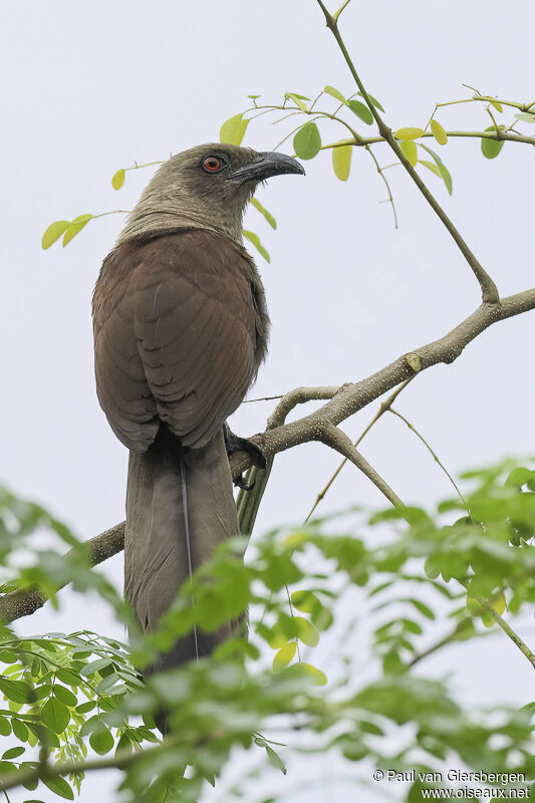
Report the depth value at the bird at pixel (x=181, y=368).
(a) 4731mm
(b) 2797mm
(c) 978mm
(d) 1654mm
c
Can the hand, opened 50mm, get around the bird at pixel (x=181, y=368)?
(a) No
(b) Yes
a
